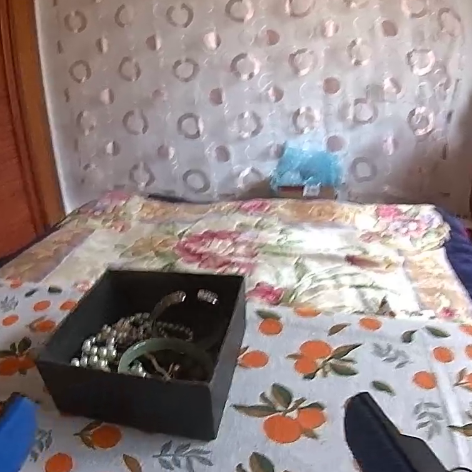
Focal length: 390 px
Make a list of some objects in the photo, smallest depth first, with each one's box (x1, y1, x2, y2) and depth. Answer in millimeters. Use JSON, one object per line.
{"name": "black box", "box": [37, 269, 246, 440], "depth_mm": 231}
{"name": "jade bangle", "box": [118, 338, 213, 381], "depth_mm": 300}

